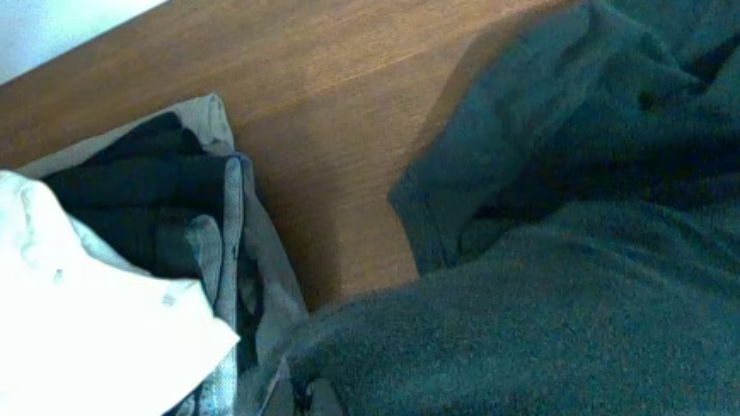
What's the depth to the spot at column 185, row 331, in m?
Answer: 0.338
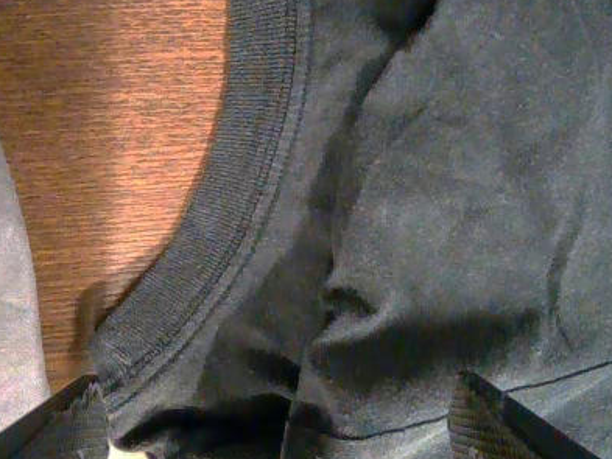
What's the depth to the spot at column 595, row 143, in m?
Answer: 0.172
